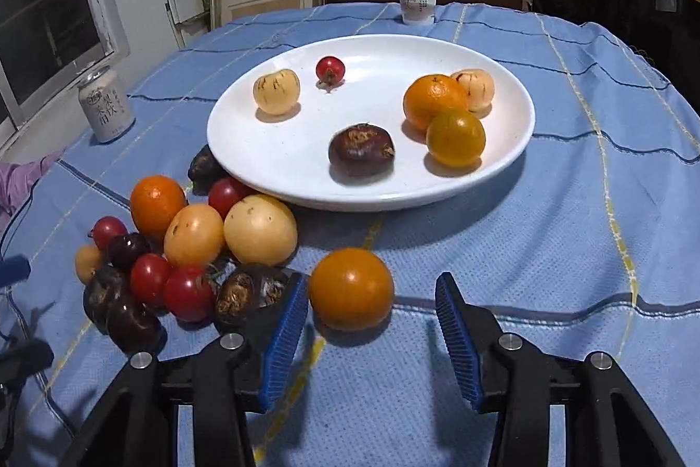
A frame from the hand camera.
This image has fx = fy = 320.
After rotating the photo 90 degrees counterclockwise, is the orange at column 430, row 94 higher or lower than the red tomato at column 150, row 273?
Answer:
higher
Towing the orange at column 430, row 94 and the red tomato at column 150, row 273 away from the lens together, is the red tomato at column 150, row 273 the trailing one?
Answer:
yes
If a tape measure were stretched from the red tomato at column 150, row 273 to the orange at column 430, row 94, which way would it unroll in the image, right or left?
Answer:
right
